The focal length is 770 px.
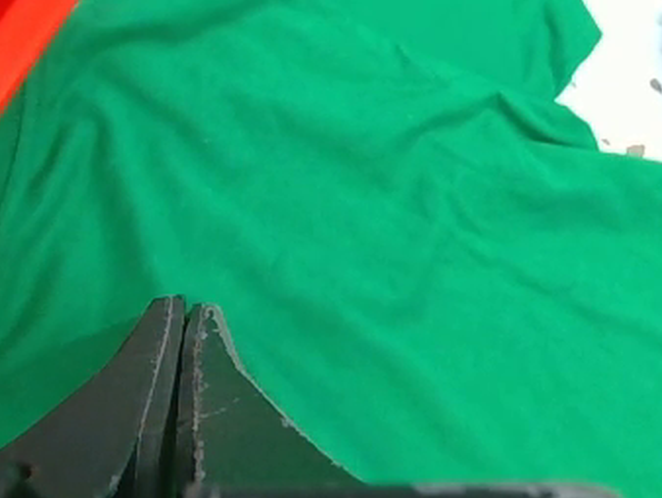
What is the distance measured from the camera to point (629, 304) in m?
0.415

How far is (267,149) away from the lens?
1.015 feet

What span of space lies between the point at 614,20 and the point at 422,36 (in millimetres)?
154

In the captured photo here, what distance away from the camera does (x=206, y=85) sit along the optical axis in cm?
29.8

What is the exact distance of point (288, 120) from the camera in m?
0.316

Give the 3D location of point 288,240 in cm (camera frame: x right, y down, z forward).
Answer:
(-1.8, -0.4, 30.9)

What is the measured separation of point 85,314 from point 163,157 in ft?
0.217

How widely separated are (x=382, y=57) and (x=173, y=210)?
12.8 cm

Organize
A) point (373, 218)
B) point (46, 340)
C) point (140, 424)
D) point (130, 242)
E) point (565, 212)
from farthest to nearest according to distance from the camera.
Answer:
1. point (565, 212)
2. point (373, 218)
3. point (130, 242)
4. point (46, 340)
5. point (140, 424)

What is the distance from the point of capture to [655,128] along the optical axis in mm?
460

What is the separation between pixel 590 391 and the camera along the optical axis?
1.278 feet

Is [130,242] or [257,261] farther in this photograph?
[257,261]

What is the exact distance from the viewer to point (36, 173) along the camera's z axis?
0.848 feet

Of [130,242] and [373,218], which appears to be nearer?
[130,242]

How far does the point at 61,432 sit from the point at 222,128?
0.746ft

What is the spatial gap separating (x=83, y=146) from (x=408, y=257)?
0.485ft

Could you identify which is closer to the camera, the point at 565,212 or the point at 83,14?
the point at 83,14

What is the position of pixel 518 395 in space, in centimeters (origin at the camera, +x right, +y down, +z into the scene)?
(8.3, 6.5, 36.4)

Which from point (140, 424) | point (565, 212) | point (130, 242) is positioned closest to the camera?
point (140, 424)

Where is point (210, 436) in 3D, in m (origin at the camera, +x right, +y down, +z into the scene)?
(-0.013, 0.020, 0.084)

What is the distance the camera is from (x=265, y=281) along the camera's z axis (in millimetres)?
300

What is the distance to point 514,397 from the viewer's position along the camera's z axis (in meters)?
0.362

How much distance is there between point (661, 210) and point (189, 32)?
277 mm
